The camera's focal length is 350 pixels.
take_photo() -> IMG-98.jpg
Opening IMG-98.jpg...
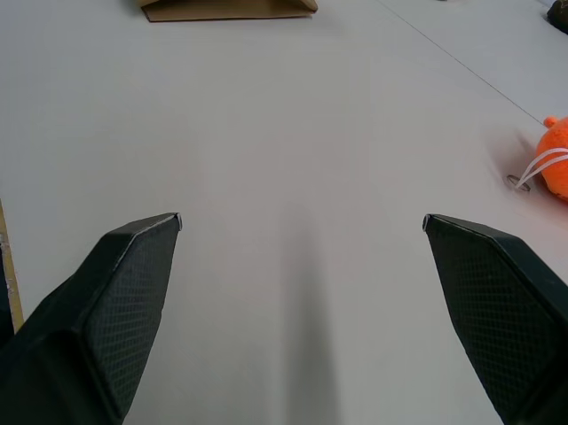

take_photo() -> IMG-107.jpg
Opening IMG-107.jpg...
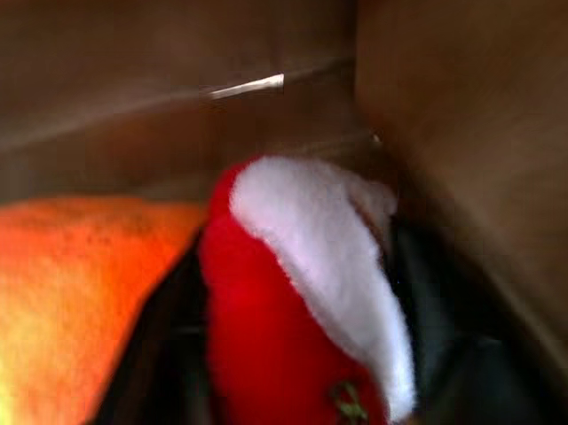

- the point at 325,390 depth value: 6.4 cm.
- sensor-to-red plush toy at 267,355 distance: 6.5 cm.
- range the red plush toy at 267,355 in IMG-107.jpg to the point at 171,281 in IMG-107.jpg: 2.4 cm.
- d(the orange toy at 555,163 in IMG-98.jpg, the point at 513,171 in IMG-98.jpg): 3.2 cm.
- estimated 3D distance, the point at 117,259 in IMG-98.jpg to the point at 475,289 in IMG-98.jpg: 7.3 cm.
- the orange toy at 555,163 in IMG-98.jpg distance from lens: 22.4 cm.
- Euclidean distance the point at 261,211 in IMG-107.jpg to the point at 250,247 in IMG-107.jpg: 0.8 cm.
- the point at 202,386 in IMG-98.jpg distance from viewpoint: 12.2 cm.
